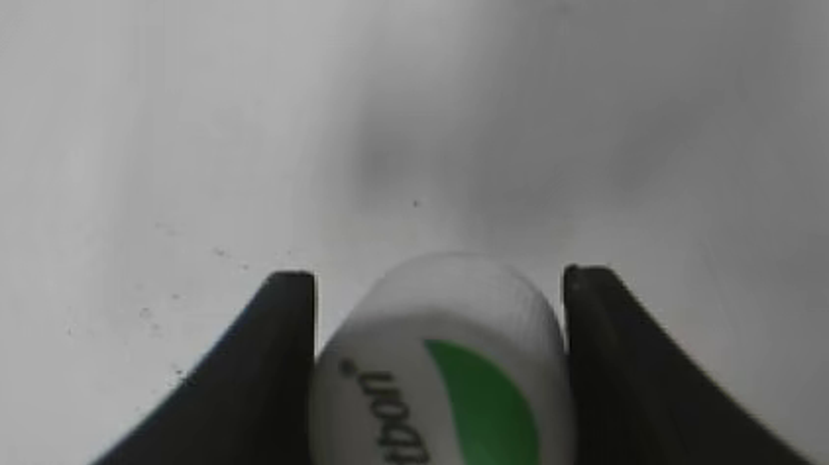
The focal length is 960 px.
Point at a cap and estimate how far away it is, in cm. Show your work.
Position in the image: (444, 407)
Opposite edges: (309, 410), (574, 410)
Size in the image = 574 - 309 = 265 px
True size ≈ 2.9 cm
Depth = focal length × true size / size in the image = 960 × 2.9 / 265 = 10.5 cm
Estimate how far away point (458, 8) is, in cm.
13.6
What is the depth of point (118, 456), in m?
0.080
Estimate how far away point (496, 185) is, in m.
0.141
